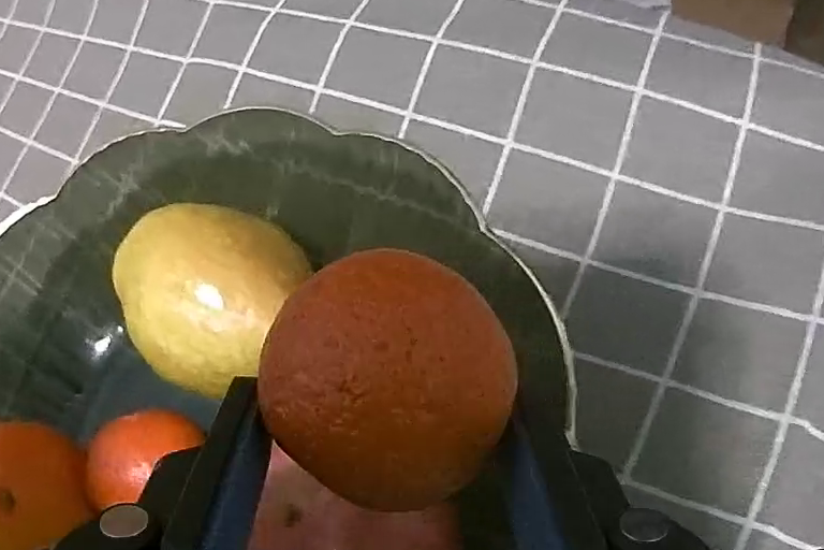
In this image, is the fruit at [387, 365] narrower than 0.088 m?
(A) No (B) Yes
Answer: B
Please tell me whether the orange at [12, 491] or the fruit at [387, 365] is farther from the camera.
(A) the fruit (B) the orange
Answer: B
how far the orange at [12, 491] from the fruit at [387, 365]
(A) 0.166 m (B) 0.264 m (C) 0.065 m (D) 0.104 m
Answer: A
